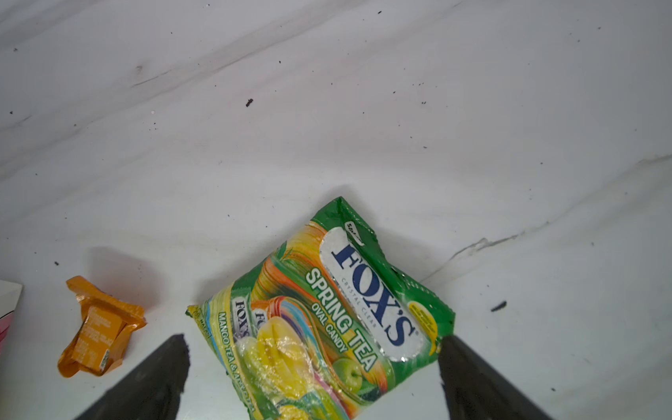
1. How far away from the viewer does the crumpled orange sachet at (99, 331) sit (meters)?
roughly 0.193 meters
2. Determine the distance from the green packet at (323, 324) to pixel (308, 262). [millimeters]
roughly 40 millimeters
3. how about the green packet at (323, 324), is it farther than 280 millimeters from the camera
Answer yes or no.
no
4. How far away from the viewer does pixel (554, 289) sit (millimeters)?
roughly 218 millimeters
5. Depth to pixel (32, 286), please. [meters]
roughly 0.211 meters
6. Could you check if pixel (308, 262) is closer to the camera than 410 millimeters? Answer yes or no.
yes
